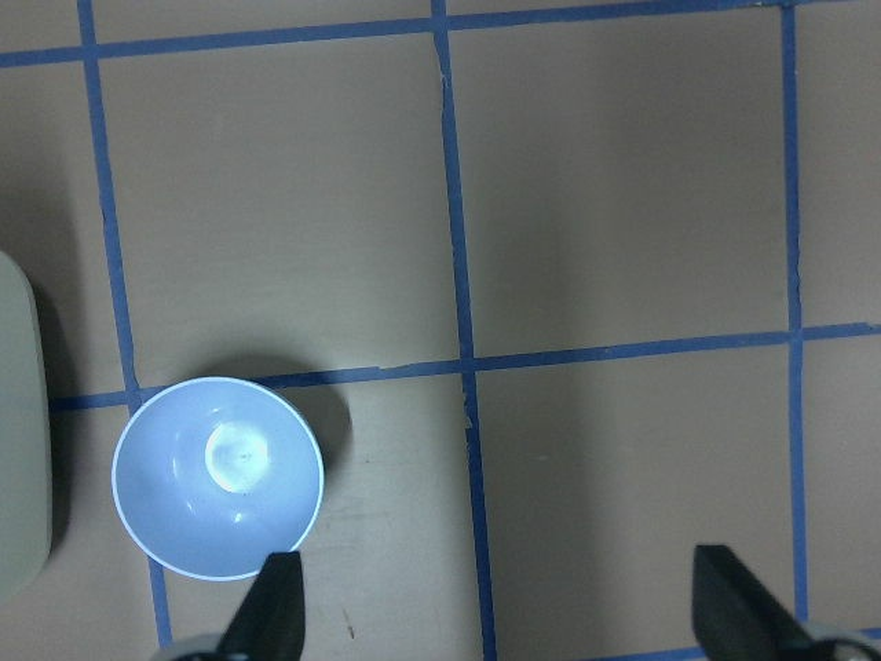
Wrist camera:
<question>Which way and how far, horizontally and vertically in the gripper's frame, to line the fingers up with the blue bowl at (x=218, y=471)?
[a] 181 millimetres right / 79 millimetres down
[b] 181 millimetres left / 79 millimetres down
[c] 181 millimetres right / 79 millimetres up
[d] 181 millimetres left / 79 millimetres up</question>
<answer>[b]</answer>
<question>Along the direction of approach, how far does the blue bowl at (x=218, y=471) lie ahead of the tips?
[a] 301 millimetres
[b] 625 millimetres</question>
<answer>[a]</answer>
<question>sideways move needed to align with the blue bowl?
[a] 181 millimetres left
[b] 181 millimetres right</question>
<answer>[a]</answer>
